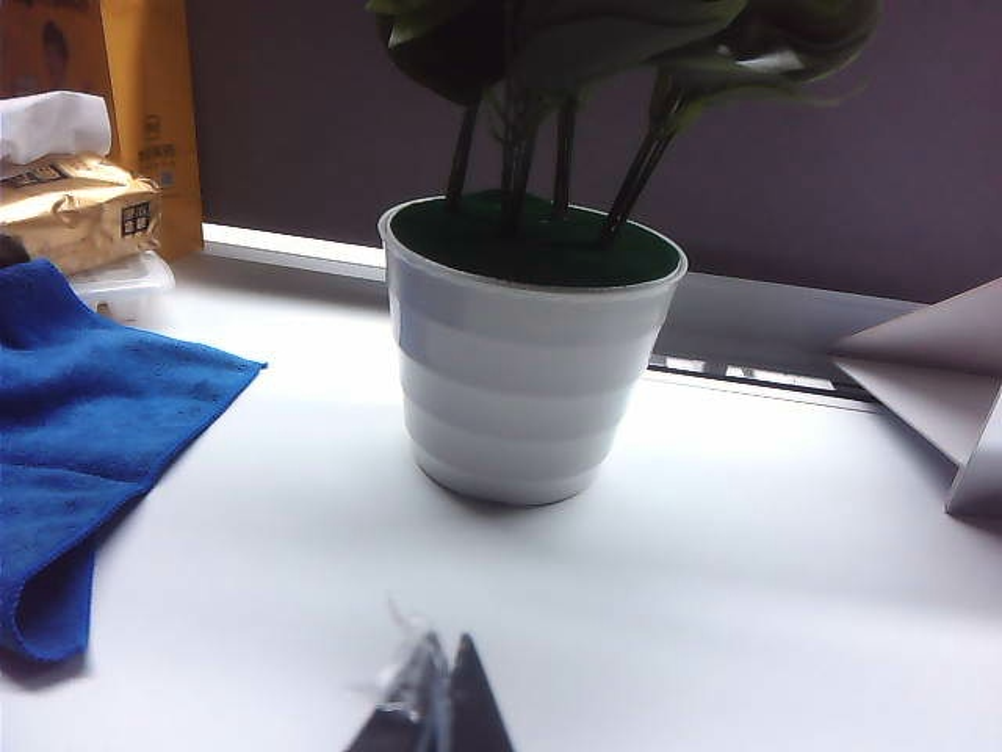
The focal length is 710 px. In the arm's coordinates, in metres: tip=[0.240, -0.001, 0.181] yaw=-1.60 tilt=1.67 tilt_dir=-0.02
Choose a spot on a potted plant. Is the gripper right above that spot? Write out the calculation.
Potted plant: at (529, 301)
Where the gripper would land: below the image
Error right in the image: about 0.015 m
Error up in the image: about 0.227 m
Image right, in the arm's axes = (cos(yaw), sin(yaw)) = (cos(-1.60), sin(-1.60)) = (-0.029, -1.000)
Image up, in the arm's axes = (-sin(yaw), cos(yaw)) = (1.000, -0.029)
Move = error right * image right + error up * image up = 0.015 * (-0.029, -1.000) + 0.227 * (1.000, -0.029) = (0.227, -0.022) m
Target = tip + move = (0.240, -0.001) + (0.227, -0.022) = (0.467, -0.023) m
Length of the move = sqrt(0.227^2 + (-0.022)^2) = 0.228 m
Lined up (within 0.02 m)? 0.228 >= 0.02, so no
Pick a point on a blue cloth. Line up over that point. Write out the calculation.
Blue cloth: at (105, 400)
Where the gripper would land: below the image
Error right in the image: about -0.229 m
Error up in the image: about 0.312 m
Image right, in the arm's axes = (cos(yaw), sin(yaw)) = (cos(-1.60), sin(-1.60)) = (-0.029, -1.000)
Image up, in the arm's axes = (-sin(yaw), cos(yaw)) = (1.000, -0.029)
Move = error right * image right + error up * image up = -0.229 * (-0.029, -1.000) + 0.312 * (1.000, -0.029) = (0.319, 0.220) m
Target = tip + move = (0.240, -0.001) + (0.319, 0.220) = (0.559, 0.219) m
Length of the move = sqrt(0.319^2 + 0.220^2) = 0.388 m
Lined up already (within 0.02 m)? 0.388 >= 0.02, so no
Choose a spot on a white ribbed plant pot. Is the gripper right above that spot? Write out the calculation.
White ribbed plant pot: at (520, 375)
Where the gripper would land: below the image
Error right in the image: about 0.014 m
Error up in the image: about 0.236 m
Image right, in the arm's axes = (cos(yaw), sin(yaw)) = (cos(-1.60), sin(-1.60)) = (-0.029, -1.000)
Image up, in the arm's axes = (-sin(yaw), cos(yaw)) = (1.000, -0.029)
Move = error right * image right + error up * image up = 0.014 * (-0.029, -1.000) + 0.236 * (1.000, -0.029) = (0.236, -0.021) m
Target = tip + move = (0.240, -0.001) + (0.236, -0.021) = (0.476, -0.022) m
Length of the move = sqrt(0.236^2 + (-0.021)^2) = 0.237 m
Lined up (within 0.02 m)? 0.237 >= 0.02, so no
